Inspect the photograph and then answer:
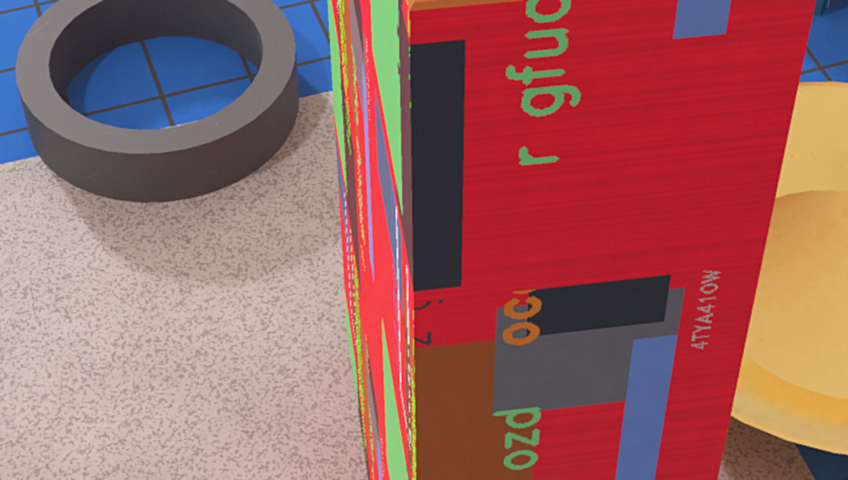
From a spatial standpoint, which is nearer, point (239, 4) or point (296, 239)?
point (296, 239)

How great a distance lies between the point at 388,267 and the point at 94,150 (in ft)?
0.910

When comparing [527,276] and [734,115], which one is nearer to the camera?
[734,115]

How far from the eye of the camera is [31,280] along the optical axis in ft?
1.929

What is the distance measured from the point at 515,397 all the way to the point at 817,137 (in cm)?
32.8

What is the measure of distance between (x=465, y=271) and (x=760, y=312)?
30.3 centimetres

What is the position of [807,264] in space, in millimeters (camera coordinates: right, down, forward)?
(127, 8, 586)

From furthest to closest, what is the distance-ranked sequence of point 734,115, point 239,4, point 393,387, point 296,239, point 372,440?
point 239,4
point 296,239
point 372,440
point 393,387
point 734,115

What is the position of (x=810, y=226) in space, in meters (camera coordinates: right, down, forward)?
(0.131, -0.005, 0.597)

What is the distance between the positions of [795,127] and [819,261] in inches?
2.12

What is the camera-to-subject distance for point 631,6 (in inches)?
9.85

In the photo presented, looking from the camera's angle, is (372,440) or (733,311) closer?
(733,311)

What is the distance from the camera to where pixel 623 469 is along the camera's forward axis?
33.6 cm

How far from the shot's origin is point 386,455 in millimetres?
419

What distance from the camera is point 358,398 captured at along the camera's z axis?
539 millimetres

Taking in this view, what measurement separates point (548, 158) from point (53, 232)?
0.363 meters

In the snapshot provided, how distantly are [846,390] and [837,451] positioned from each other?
0.042 metres

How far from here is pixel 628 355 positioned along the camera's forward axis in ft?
1.017

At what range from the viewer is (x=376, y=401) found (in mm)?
438

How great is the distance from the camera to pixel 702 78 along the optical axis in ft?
0.862

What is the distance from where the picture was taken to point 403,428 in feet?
1.144

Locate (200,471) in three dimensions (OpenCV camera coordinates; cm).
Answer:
(-6.8, 7.0, 53.6)

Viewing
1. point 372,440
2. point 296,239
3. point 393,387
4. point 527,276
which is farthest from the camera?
point 296,239
